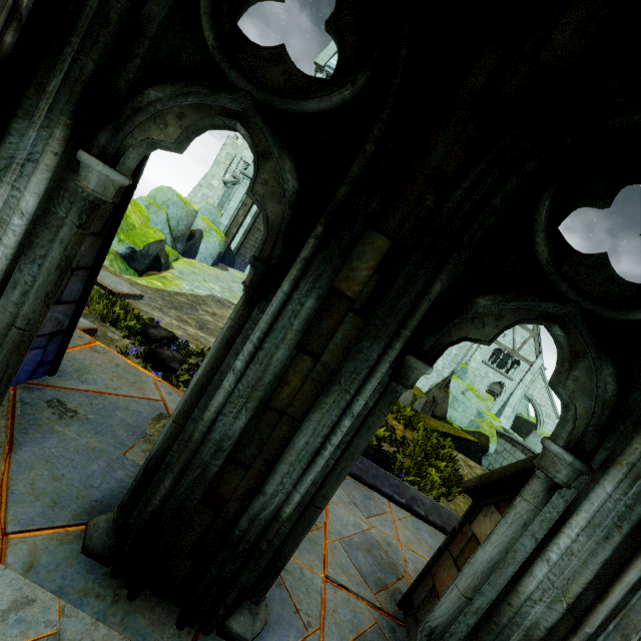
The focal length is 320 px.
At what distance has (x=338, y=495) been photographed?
4.29 m

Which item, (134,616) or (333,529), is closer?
(134,616)

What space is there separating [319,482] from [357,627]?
1.73m

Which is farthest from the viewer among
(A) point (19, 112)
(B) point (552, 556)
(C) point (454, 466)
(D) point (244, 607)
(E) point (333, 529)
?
(C) point (454, 466)

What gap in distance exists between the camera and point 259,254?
6.33ft

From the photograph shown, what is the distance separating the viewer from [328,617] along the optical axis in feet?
8.75

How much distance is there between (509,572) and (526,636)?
319mm

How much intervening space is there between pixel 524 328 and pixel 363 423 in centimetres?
3224

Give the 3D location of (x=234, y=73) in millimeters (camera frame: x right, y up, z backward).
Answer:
(-473, 1364, -1771)

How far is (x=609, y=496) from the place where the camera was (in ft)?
6.14

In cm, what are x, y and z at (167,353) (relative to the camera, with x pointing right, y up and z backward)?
(-245, -52, -514)

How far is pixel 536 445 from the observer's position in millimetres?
24641

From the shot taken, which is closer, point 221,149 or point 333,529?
point 333,529

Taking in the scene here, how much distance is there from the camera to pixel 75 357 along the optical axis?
3.79m

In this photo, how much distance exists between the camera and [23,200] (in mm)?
1800

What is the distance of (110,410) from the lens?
11.0 feet

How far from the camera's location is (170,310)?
823 centimetres

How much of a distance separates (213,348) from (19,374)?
2.29m

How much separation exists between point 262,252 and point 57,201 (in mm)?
1272

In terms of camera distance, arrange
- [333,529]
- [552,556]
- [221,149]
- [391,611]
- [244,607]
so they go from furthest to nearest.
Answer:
[221,149] > [333,529] > [391,611] > [244,607] > [552,556]

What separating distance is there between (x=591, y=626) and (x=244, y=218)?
74.3 feet

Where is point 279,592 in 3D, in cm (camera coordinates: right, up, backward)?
(-33, -222, -262)

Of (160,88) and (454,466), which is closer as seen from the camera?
(160,88)
